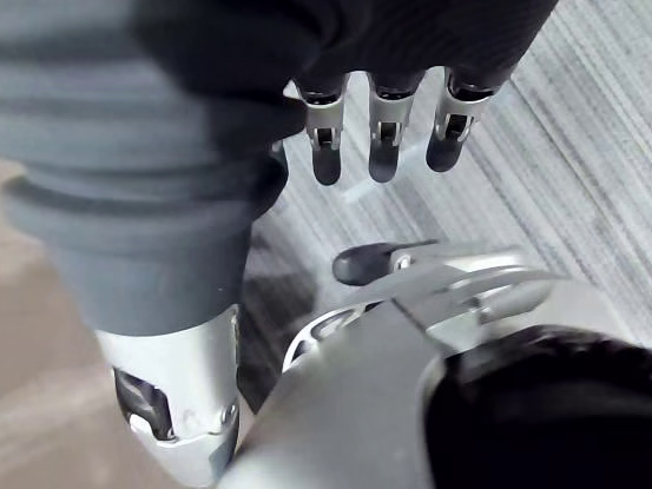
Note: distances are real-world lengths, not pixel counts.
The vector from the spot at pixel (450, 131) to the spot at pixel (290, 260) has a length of 48.4 cm.
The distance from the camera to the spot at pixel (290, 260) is 62.1 cm.
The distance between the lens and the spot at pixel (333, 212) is 60.4 cm.
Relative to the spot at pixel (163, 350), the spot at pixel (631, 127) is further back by 50.2 cm.
